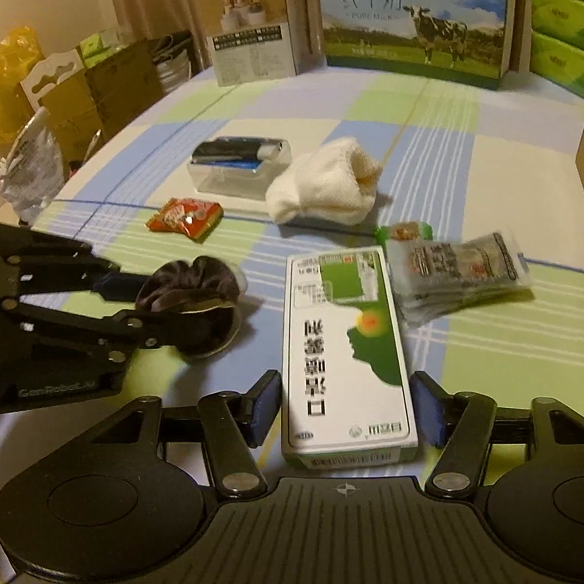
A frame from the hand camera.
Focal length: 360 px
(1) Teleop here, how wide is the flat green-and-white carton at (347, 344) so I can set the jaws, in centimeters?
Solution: 4.8 centimeters
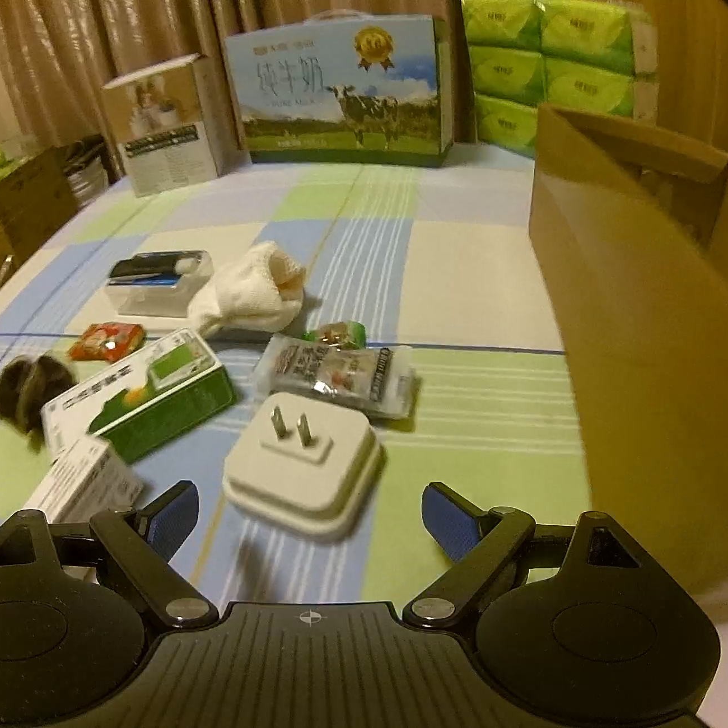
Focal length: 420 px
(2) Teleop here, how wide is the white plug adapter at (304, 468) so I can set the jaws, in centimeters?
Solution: 6.4 centimeters
